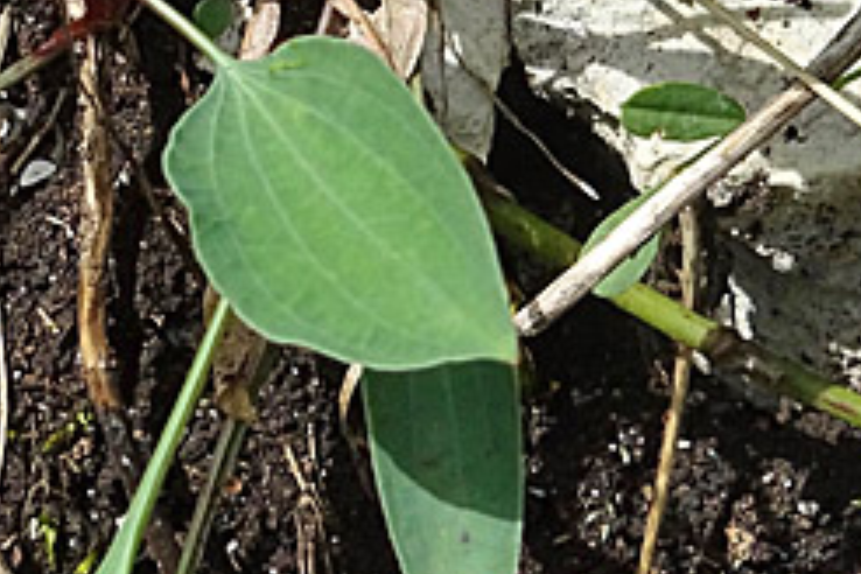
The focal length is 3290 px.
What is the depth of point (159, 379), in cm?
46.4
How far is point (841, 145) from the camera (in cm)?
44.6
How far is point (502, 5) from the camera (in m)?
0.46
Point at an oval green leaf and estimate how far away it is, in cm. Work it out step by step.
Pixel: (337, 211)
Opposite edges: (215, 78), (502, 362)
Span in pixels = sqrt((502 - 215)^2 + (362 - 78)^2) = 404 px
Physical span: about 4.3 cm
Distance = focal length * physical span / span in pixels = 3290 * 4.3 / 404 = 35.0 cm
